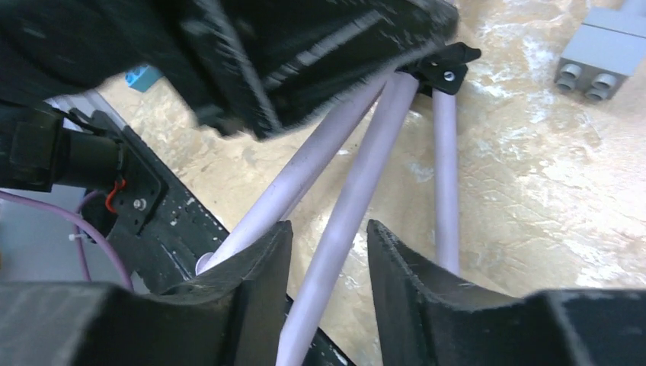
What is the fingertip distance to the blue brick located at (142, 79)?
Estimated at 36.7 centimeters.
